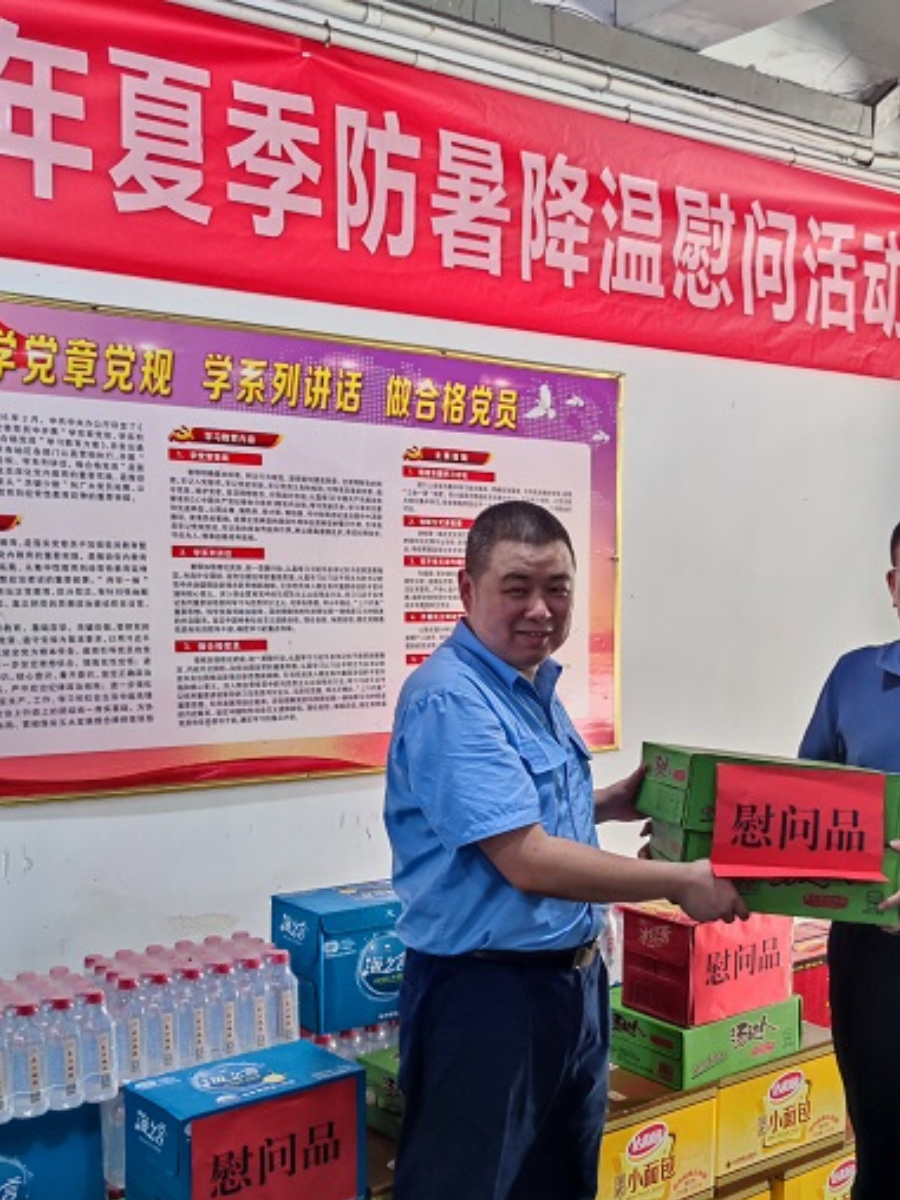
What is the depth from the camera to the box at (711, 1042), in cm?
300.7
